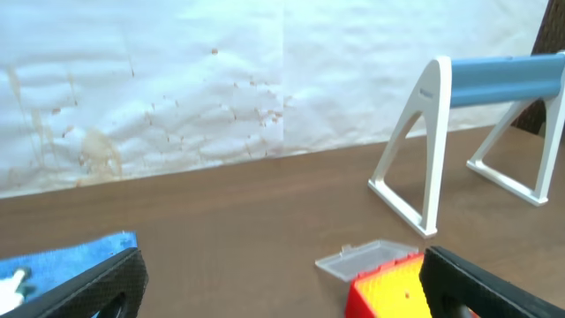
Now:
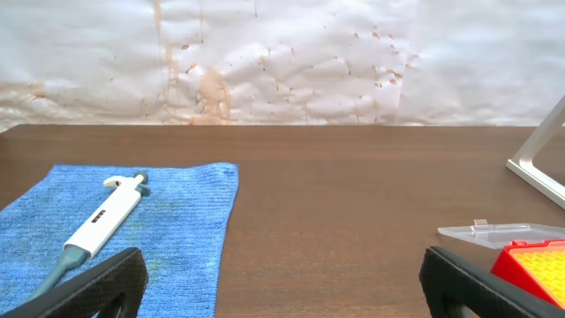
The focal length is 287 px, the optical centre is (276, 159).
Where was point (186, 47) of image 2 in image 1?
[58, 111]
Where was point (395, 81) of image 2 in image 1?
[276, 120]
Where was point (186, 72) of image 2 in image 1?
[63, 136]
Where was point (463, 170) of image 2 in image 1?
[336, 195]
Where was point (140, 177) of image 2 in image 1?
[20, 273]
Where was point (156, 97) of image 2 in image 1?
[29, 165]
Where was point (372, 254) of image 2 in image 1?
[263, 302]
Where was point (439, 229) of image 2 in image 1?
[316, 262]
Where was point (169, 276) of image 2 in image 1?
out of view
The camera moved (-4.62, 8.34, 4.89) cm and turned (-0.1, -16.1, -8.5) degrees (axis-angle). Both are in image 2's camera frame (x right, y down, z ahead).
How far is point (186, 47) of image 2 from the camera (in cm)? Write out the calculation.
Same point in image 1: (58, 111)
Lens distortion: small
Without the rotation = (58, 111) rotated by (0.1, 16.1, 8.5) degrees = (173, 96)
Shift in y = 96 - 47 = 49 px
Pixels from centre = 96 - 159 = -63 px
Depth = (focal length × move down - pixels from centre × move ahead) / shift = (287 × 8.34 - (-63) × 4.89) / 49 = (2393.58 - (-308.07)) / 49 = 2701.65 / 49 = 55.1 cm
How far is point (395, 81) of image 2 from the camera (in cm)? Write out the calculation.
Same point in image 1: (276, 120)
Lens distortion: small
Without the rotation = (276, 120) rotated by (0.1, 16.1, 8.5) degrees = (365, 124)
Shift in y = 124 - 81 = 43 px
Pixels from centre = 124 - 159 = -35 px
Depth = (focal length × move down - pixels from centre × move ahead) / shift = (287 × 8.34 - (-35) × 4.89) / 43 = (2393.58 - (-171.15)) / 43 = 2564.73 / 43 = 59.6 cm
